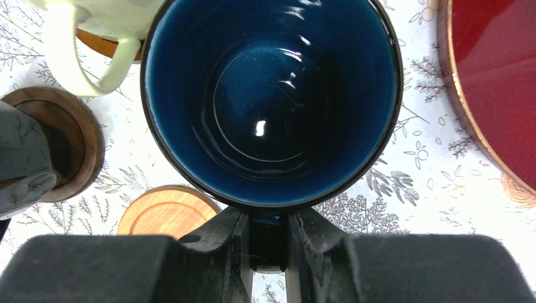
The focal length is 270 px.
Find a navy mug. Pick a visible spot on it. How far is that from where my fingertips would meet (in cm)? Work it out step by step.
Where the fingertips would meet: at (269, 188), depth ~ 14.9 cm
Navy mug: at (272, 74), depth ~ 14.2 cm
Forward = object depth - fingertip depth = 14.2 - 14.9 = -0.7 cm
Right of the fingertips ~ 0.2 cm
Down from the fingertips ~ -6.0 cm
Total distance = sqrt(forward**2 + right**2 + down**2) = sqrt((-0.7)**2 + 0.2**2 + (-6.0)**2) = 6.0 cm
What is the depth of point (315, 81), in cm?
14.1
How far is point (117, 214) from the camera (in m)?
0.220
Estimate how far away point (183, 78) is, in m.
0.114
